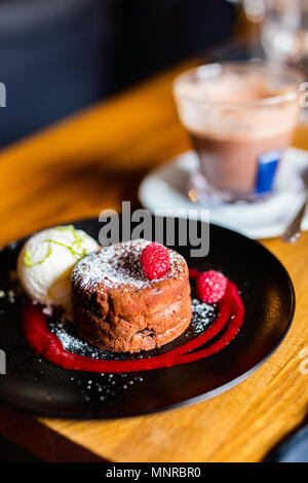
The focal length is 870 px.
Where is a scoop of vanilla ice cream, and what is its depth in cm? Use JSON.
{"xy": [52, 263], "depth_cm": 51.0}
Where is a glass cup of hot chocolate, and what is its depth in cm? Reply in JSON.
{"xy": [238, 125], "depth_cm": 60.8}
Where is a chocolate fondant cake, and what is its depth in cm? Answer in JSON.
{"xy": [129, 299], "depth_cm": 46.2}
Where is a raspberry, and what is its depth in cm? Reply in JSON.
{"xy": [154, 261], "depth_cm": 47.1}
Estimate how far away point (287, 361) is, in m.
0.47
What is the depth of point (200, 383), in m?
0.43
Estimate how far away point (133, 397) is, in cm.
43.3
